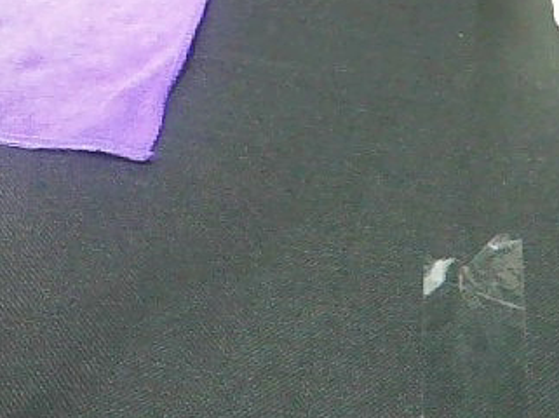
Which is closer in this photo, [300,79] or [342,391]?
[342,391]

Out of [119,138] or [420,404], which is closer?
[420,404]

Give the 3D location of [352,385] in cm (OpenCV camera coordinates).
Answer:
(2.9, 7.1, 34.4)

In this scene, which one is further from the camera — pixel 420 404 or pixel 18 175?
pixel 18 175

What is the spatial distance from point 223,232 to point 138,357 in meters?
0.069

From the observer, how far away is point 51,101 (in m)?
0.435

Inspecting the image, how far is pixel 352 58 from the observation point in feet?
1.471

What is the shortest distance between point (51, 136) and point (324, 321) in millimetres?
163

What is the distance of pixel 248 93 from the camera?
0.436 meters

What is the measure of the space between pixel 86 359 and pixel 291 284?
0.295ft

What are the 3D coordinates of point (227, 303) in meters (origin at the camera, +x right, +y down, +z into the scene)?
(-0.022, 0.040, 0.367)

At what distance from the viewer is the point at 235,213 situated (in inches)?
15.49

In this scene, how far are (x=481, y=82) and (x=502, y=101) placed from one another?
1.5 cm

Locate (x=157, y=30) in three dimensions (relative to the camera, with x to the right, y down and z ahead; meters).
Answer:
(-0.064, -0.093, 0.462)

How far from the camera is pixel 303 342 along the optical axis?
0.356 meters

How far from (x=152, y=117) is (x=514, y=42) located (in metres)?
0.190

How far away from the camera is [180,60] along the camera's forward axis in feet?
1.475

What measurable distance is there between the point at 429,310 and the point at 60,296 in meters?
0.156

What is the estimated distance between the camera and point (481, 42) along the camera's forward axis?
0.454 meters

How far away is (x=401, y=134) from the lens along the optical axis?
418mm

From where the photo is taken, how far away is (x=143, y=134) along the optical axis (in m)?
0.421
